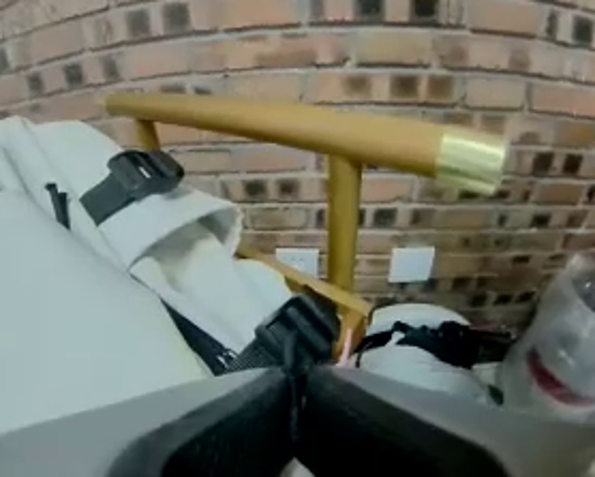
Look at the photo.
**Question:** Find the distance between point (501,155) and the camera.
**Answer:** 4.9 in

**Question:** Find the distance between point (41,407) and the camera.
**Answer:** 3.1 in

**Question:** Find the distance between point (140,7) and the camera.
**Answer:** 15.3 in

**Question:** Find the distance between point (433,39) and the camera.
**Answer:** 15.8 in

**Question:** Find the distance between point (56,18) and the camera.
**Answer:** 15.4 in

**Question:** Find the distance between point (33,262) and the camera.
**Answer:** 4.1 in

